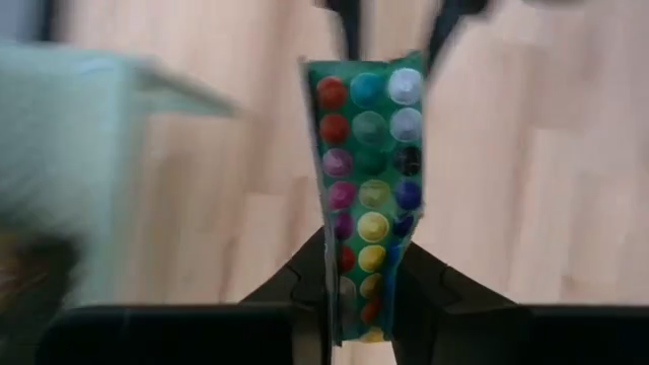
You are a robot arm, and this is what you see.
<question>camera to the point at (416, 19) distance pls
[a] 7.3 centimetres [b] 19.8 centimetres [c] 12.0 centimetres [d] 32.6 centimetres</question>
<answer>d</answer>
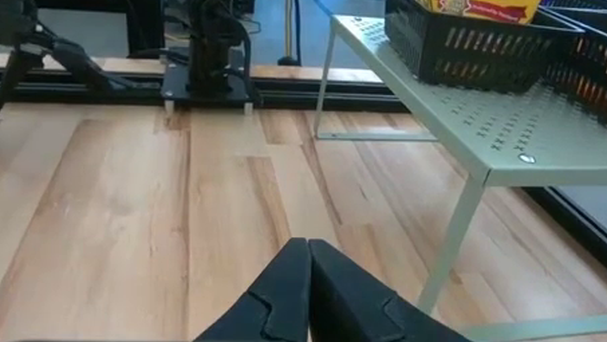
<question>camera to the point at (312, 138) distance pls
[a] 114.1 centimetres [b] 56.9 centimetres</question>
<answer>b</answer>
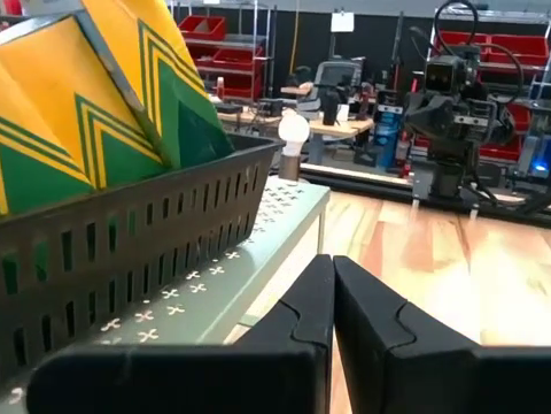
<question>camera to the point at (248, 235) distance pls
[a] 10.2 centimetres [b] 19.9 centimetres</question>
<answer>b</answer>
